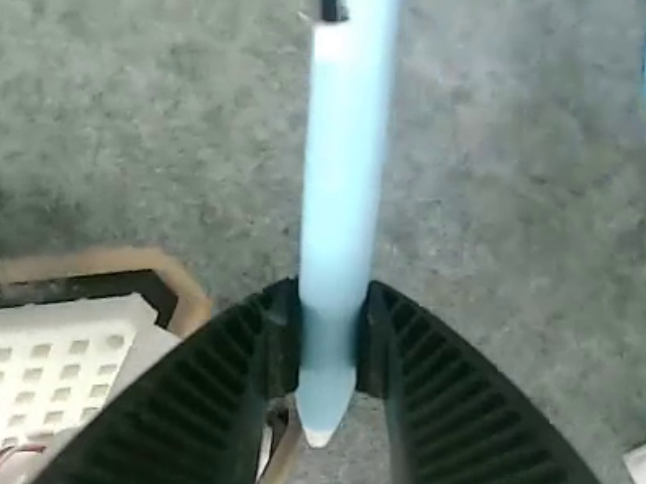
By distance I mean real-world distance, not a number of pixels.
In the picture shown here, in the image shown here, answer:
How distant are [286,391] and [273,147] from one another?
9.6 cm

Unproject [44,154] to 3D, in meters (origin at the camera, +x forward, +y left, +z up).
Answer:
(0.210, 0.077, 0.025)

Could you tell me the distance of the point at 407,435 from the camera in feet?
0.328

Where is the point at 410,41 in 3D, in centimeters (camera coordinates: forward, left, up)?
(19.3, -2.3, 5.4)

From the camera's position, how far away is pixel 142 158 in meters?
0.210

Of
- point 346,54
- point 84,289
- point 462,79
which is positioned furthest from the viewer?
point 84,289

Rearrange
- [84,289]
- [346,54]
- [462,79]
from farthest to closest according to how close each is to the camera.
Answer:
[84,289] → [462,79] → [346,54]

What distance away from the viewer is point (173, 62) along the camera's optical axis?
0.649ft

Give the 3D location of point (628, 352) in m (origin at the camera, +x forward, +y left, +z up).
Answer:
(0.234, -0.098, -0.036)

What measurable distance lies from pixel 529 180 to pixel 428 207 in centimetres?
3.0

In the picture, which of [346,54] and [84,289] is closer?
[346,54]

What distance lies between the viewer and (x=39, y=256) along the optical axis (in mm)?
224

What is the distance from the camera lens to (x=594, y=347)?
0.233 metres

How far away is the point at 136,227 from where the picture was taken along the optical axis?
0.219 m

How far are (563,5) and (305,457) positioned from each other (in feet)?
0.542

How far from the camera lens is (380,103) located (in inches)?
4.23

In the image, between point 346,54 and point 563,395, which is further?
point 563,395

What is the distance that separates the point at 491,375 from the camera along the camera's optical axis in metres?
0.108

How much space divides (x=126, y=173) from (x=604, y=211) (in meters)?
0.139

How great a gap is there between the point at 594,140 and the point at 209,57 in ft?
0.361

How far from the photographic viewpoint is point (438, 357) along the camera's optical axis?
0.113 metres

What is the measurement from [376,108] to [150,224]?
126mm

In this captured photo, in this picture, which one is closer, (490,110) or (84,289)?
(490,110)
